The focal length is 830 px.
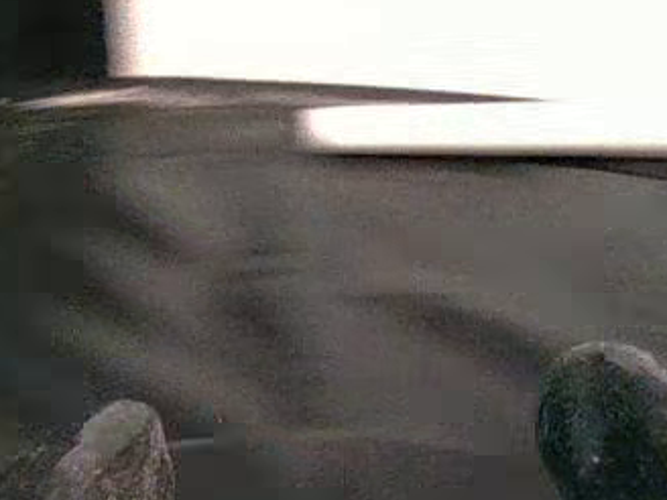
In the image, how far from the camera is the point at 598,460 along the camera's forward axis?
3.58 inches

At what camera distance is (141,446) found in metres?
0.088

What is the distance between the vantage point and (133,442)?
3.40 inches

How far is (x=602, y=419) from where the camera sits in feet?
0.295
